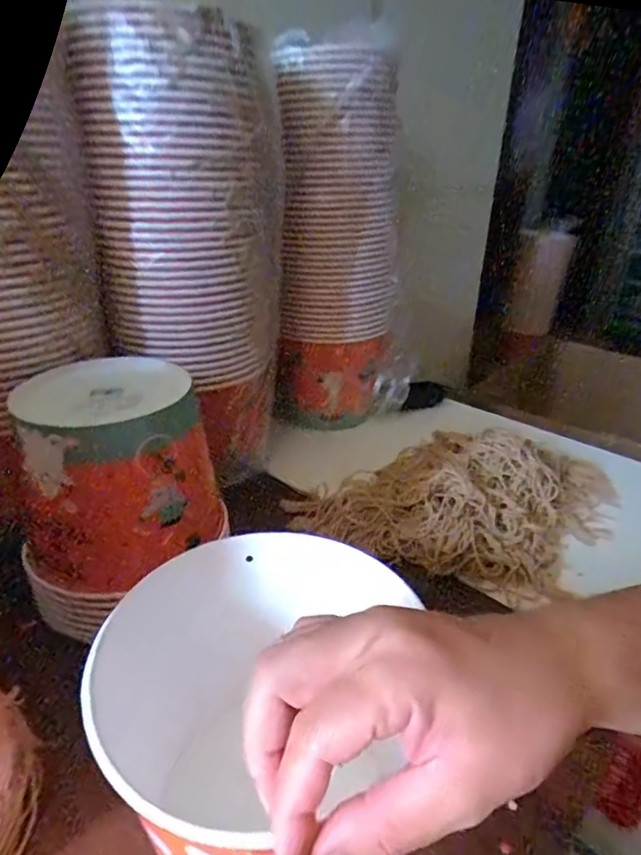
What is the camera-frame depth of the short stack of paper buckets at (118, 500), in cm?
42.6
